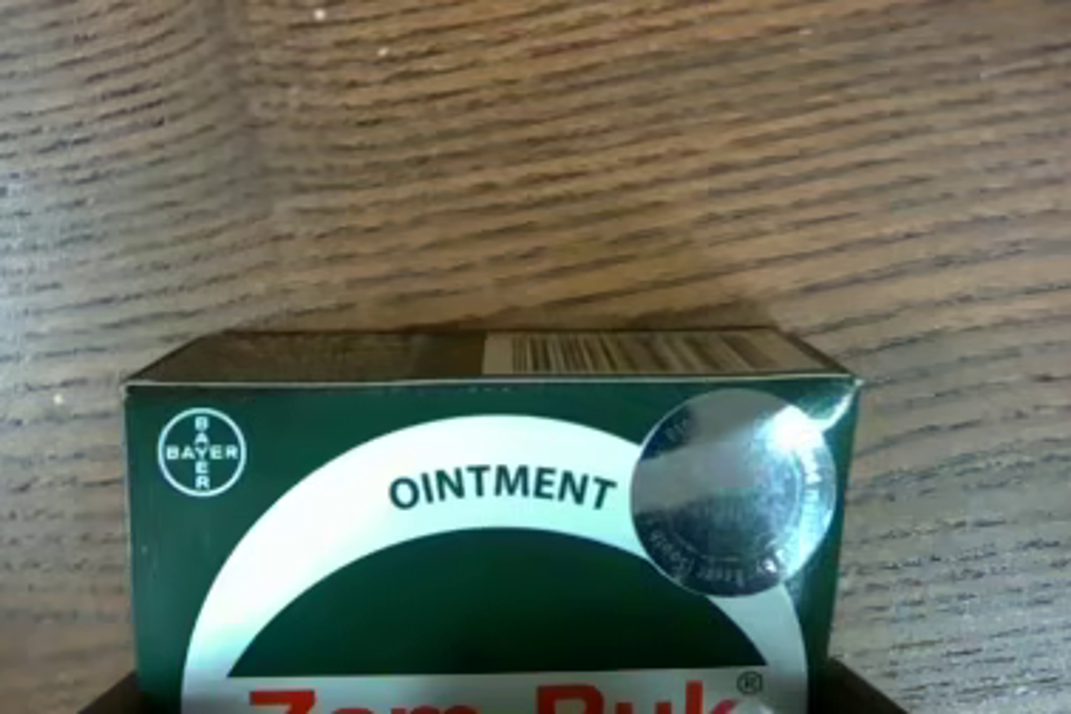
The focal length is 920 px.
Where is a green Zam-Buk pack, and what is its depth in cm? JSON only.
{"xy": [485, 534], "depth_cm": 7.7}
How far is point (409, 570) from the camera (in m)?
0.077
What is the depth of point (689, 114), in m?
0.098
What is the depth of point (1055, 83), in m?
0.097
